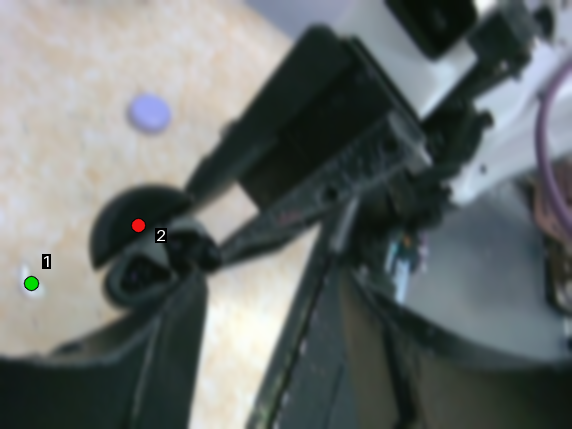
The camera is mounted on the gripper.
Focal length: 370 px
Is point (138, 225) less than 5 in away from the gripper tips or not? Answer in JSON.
{"value": true}
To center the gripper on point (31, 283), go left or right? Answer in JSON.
{"value": "left"}
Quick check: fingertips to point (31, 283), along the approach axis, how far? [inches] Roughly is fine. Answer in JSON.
{"value_in": 4}
